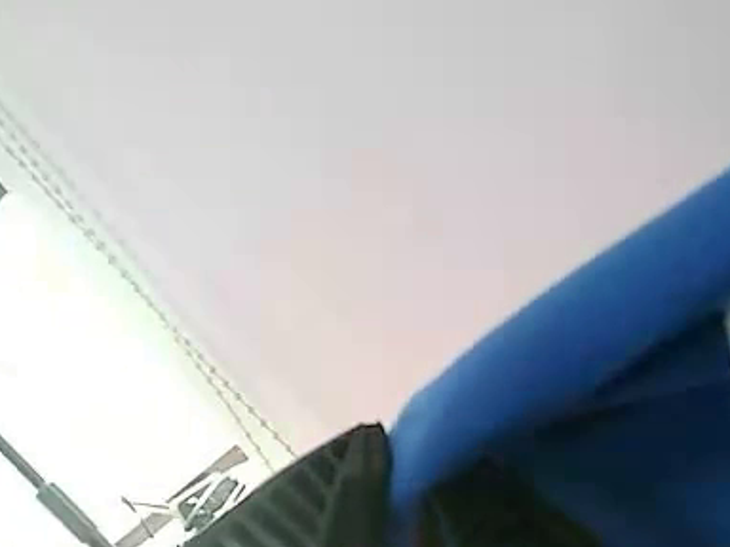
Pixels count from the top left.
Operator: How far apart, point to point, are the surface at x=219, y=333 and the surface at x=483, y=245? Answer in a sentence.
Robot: The vector from the surface at x=219, y=333 to the surface at x=483, y=245 has a length of 20.4 cm.
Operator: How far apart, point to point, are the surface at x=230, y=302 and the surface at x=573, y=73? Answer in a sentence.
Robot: The vector from the surface at x=230, y=302 to the surface at x=573, y=73 has a length of 28.3 cm.
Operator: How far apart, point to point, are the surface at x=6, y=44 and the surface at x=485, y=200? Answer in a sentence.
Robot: The vector from the surface at x=6, y=44 to the surface at x=485, y=200 has a length of 33.8 cm.
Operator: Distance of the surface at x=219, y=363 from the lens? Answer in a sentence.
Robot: The camera's distance to the surface at x=219, y=363 comes out to 63.8 cm.
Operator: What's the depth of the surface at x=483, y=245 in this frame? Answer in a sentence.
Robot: From the viewpoint of this photo, the surface at x=483, y=245 is 56.4 cm away.
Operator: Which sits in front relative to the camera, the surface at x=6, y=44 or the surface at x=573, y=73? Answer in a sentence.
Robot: Looking at the surface at x=6, y=44 and the surface at x=573, y=73, the camera sits closer to the surface at x=573, y=73.
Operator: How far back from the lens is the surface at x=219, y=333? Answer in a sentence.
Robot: The camera is separated from the surface at x=219, y=333 by 63.0 cm.
